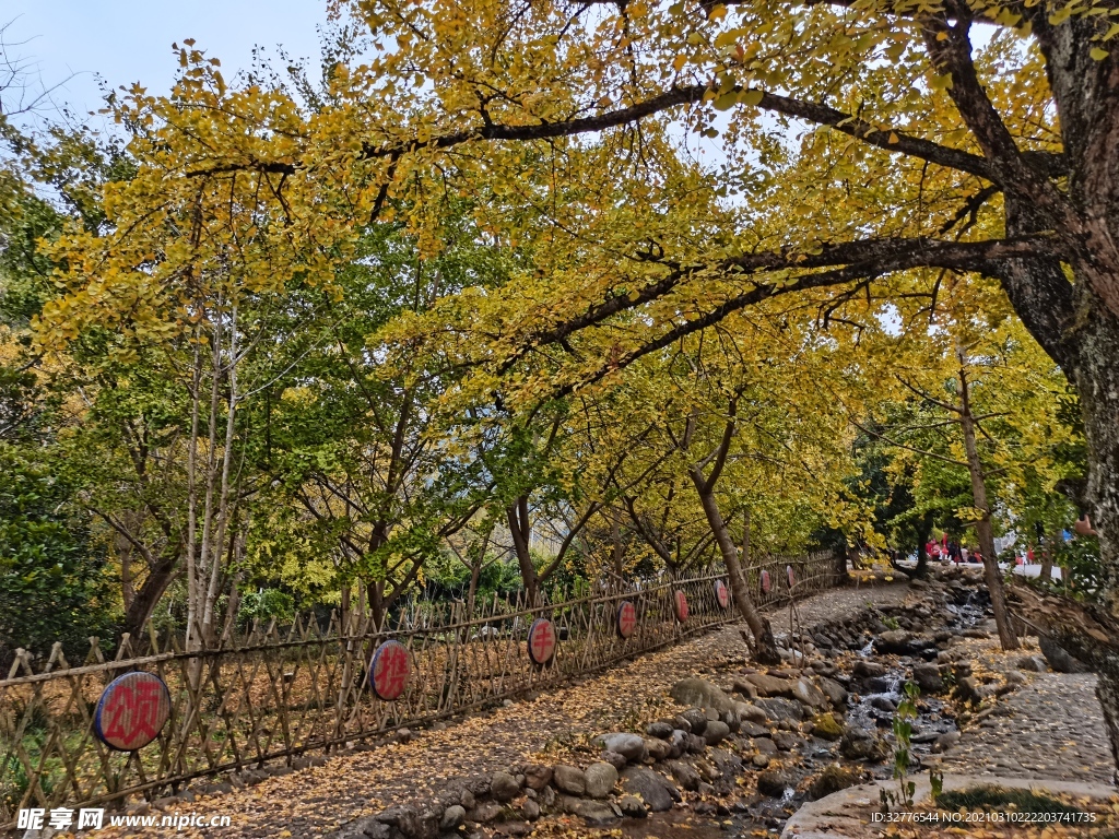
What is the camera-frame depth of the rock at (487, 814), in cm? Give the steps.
Opposite edges: (468, 814), (503, 811)
Actual span across the view ≈ 29.2 cm
Span in the image = √((503 − 468)² + (814 − 811)²) = 35 px
Focal length ≈ 630 px
Distance = focal length × actual span ÷ span in the image = 630 × 29.2 ÷ 35 = 525.6 cm
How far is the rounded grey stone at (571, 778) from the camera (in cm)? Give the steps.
Opposite edges: (553, 780), (585, 780)
Actual span across the view ≈ 30.1 cm
Span in the image = 585 − 553 = 32 px
Distance = focal length × actual span ÷ span in the image = 630 × 30.1 ÷ 32 = 592.6 cm
